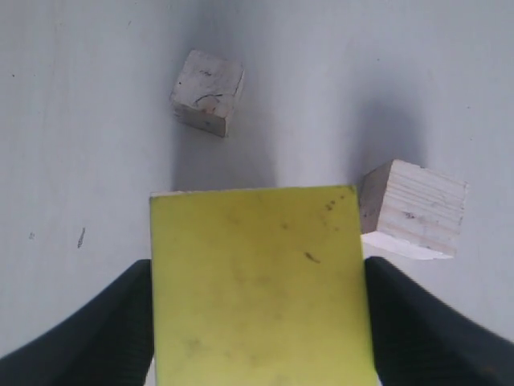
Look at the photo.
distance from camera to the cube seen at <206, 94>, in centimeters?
around 25.8 centimeters
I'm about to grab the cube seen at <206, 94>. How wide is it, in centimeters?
around 4.1 centimeters
